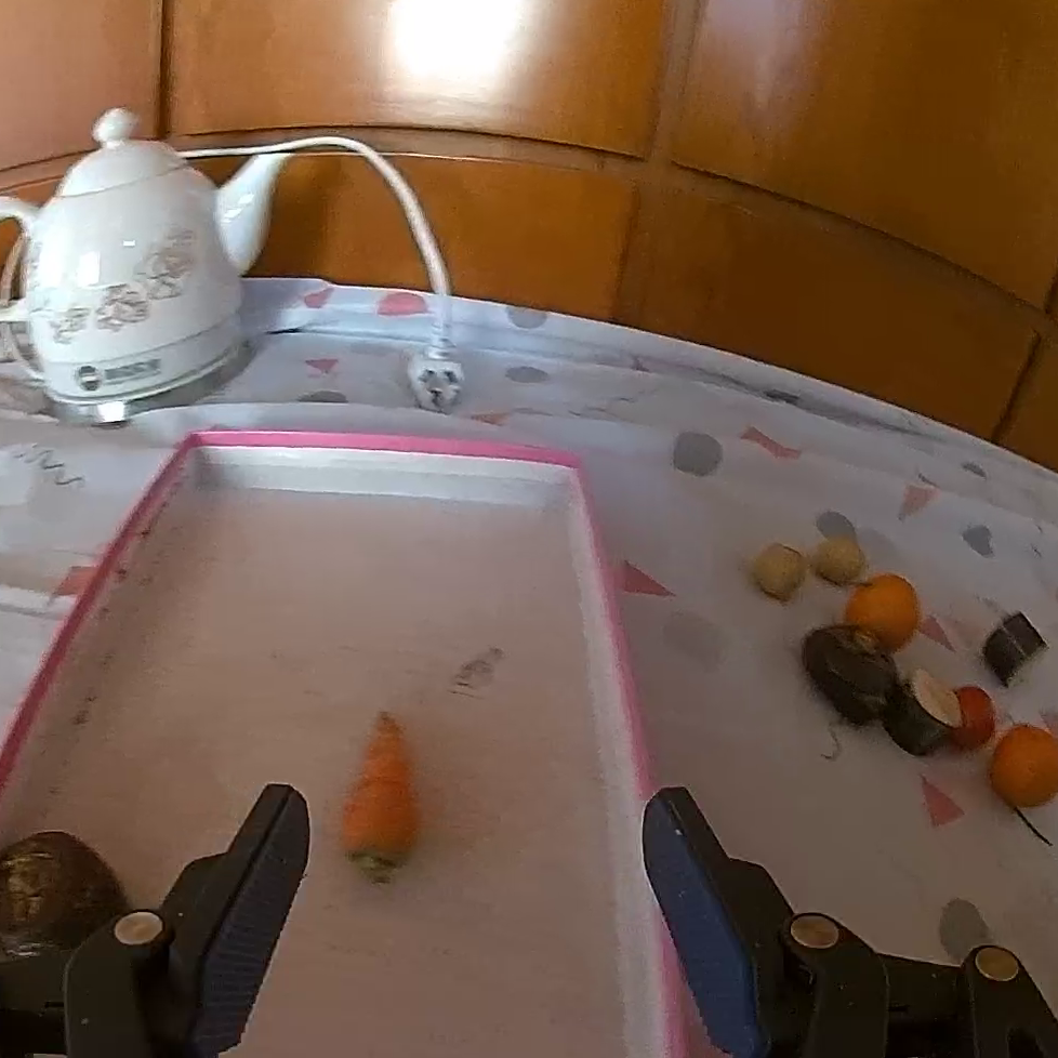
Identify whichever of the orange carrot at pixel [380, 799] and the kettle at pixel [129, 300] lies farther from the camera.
The kettle

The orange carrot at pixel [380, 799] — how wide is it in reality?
0.8 in

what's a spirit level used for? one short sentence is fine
it's used to check whether a surface is perfectly horizontal or vertical.

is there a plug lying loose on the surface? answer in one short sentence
yes, there's an unplugged plug lying on the patterned cover.

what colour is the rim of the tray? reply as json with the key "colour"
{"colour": "pink"}

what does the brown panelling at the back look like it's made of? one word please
wood

